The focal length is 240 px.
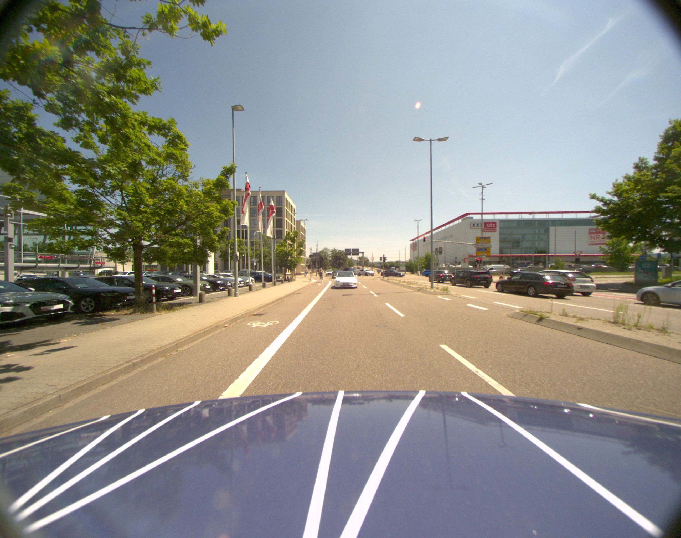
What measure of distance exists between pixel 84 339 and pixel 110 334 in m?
0.46

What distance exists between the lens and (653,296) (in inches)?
433

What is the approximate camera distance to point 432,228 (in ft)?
51.9

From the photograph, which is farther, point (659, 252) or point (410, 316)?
point (659, 252)

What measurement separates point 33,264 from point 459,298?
106 ft

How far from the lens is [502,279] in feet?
94.3

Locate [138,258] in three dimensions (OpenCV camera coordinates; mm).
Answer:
(-7514, -489, 8852)

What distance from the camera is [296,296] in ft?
50.9

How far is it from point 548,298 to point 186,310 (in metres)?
18.9

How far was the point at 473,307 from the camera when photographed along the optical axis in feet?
31.6

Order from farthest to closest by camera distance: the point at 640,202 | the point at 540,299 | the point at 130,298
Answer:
the point at 640,202 → the point at 540,299 → the point at 130,298

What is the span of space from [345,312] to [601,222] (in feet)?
103

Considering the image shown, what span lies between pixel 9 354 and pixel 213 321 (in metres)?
3.79

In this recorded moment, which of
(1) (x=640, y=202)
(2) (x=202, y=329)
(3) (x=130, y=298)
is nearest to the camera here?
(2) (x=202, y=329)

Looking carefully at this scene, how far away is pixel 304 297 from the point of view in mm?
15015

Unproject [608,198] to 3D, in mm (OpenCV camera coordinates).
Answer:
(26143, -7143, 23405)

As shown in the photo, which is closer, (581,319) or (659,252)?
(581,319)

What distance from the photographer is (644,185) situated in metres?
20.6

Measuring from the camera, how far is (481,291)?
17642 millimetres

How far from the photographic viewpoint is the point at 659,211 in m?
20.4

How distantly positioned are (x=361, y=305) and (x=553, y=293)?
10540mm

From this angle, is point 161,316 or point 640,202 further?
point 640,202

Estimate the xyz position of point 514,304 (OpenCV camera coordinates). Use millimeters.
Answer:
(7961, 1484, 11007)
